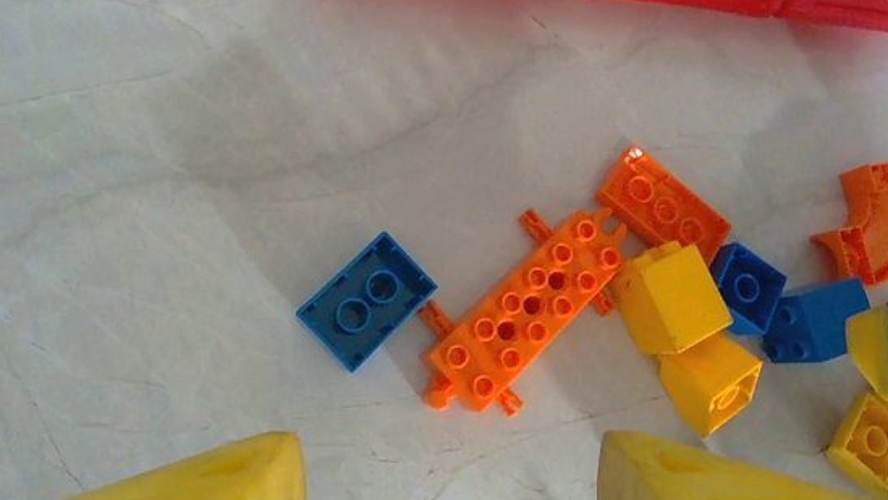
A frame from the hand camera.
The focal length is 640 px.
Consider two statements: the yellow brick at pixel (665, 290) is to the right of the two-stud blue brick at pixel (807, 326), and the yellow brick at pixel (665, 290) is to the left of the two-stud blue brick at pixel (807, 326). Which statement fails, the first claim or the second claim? the first claim
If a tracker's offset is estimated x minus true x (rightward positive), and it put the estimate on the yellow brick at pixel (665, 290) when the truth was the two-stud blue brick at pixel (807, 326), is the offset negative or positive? negative
